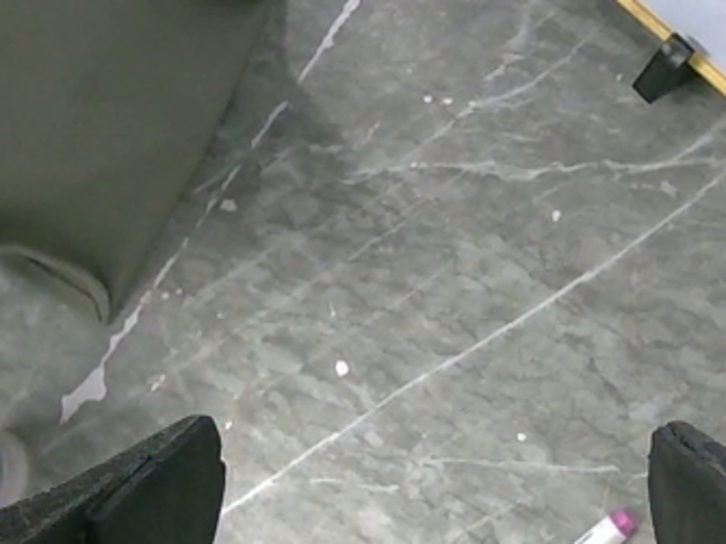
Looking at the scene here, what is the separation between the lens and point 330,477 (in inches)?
16.73

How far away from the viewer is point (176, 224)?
0.486 m

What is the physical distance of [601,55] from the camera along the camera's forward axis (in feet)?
1.378

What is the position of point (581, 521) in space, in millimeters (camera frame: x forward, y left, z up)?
(378, -101, -115)

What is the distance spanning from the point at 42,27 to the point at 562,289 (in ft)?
0.823

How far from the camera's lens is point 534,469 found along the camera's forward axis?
1.279ft

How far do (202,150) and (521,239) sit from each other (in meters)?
0.181

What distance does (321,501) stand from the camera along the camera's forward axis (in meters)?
0.424

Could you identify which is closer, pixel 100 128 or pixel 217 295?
pixel 100 128

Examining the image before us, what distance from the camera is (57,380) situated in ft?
1.619

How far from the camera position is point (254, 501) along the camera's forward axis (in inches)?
17.18

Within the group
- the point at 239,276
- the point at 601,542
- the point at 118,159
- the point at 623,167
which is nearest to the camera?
the point at 601,542

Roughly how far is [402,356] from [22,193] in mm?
188

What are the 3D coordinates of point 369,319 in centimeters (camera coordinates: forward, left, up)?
(43.4, -0.4, -2.4)

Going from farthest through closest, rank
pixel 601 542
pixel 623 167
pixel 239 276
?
pixel 239 276, pixel 623 167, pixel 601 542

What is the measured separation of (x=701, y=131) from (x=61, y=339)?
0.360 metres

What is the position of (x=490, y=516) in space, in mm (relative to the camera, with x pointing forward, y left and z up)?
(392, -60, -116)

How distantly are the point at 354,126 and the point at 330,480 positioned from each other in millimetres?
184

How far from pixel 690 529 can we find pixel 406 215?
0.329 metres

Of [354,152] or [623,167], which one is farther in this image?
[354,152]

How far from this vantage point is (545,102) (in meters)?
0.425

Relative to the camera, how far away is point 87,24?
387 millimetres

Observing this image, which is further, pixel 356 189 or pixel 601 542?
pixel 356 189
